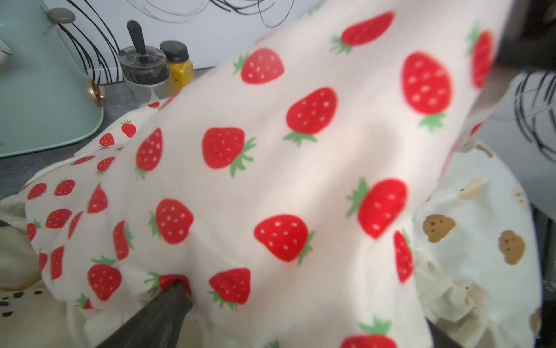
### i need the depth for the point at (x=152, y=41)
Approximately 42.4 centimetres.

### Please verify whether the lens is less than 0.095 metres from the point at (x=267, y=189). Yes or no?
yes

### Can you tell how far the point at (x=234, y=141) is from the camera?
I'd say 6.5 centimetres.

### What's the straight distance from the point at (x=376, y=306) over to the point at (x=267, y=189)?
approx 4.1 centimetres

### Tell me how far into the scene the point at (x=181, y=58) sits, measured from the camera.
32.0 centimetres, roughly.

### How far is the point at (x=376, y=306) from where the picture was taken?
It's roughly 5.0 centimetres from the lens.

